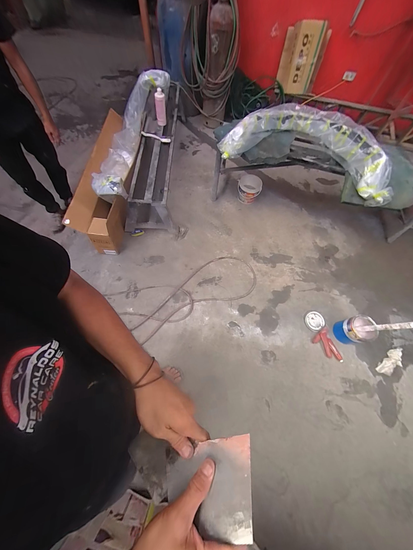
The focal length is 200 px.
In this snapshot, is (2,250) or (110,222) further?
(110,222)

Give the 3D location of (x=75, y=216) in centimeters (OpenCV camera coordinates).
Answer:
(-80.6, -36.2, 122.9)

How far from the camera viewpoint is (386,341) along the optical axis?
4.223 ft

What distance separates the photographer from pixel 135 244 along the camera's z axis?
1500 mm

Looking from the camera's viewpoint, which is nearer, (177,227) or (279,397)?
(279,397)

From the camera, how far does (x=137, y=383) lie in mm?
313

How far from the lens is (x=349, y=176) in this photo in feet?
3.87

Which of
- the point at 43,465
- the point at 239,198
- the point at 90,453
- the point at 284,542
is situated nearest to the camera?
the point at 43,465

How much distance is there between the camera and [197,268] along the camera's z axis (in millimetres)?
1518

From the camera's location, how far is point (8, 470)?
344 millimetres

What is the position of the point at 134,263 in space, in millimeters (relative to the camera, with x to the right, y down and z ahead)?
(-522, -87, 1459)

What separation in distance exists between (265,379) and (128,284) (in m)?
1.09

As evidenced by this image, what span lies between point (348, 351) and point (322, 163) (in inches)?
48.24

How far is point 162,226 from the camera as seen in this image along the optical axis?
1.54 m

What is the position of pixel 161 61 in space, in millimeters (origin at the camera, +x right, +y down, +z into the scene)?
(-264, -1258, 1180)

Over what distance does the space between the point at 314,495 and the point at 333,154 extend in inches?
74.67

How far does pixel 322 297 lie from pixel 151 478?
145.6 centimetres

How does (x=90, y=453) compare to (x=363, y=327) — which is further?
(x=363, y=327)

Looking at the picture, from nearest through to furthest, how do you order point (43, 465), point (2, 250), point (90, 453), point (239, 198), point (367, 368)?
point (2, 250), point (43, 465), point (90, 453), point (367, 368), point (239, 198)

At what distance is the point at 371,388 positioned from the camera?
47.79 inches

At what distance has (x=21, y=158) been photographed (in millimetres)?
1175

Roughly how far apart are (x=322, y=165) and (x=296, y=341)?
3.775 ft

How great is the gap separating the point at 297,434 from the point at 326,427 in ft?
0.58
